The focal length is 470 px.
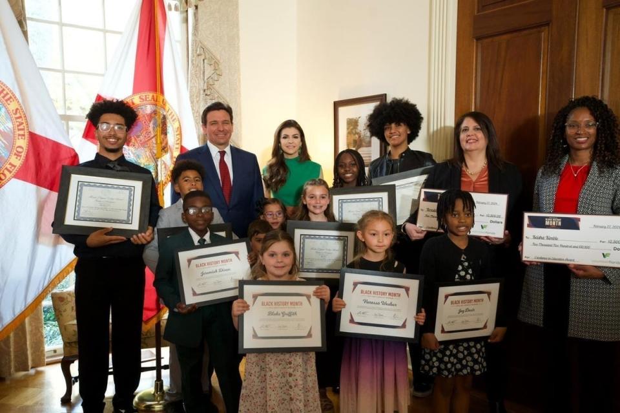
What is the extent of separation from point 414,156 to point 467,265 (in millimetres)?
1153

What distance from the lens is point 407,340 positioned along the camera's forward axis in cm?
230

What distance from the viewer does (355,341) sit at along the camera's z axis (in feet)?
8.15

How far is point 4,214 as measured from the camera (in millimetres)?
2955

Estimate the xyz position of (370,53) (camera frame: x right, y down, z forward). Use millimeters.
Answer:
(579, -1461, 4520)

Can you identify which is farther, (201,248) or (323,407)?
(323,407)

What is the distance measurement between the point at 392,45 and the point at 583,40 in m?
1.68

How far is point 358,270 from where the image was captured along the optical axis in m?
2.31

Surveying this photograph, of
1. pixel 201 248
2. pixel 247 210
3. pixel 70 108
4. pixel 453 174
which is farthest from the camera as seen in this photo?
pixel 70 108

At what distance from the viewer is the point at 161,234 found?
2.65 m

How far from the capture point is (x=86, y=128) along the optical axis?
3.42 m

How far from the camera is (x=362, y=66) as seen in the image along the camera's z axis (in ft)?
15.1

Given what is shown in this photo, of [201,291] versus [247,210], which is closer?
[201,291]

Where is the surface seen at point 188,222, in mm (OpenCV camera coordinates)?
(-674, 90, 2625)

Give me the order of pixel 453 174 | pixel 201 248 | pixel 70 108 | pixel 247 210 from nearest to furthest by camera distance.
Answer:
pixel 201 248
pixel 453 174
pixel 247 210
pixel 70 108

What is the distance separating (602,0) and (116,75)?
3.30 metres

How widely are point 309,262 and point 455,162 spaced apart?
3.65 feet

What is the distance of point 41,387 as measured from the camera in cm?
380

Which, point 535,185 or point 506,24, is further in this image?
point 506,24

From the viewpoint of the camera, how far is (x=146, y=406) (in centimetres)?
331

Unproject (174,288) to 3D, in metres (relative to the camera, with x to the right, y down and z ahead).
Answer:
(-0.74, 0.45, 2.59)

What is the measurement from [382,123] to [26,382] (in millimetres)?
3609

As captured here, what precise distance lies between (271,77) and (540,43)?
297cm
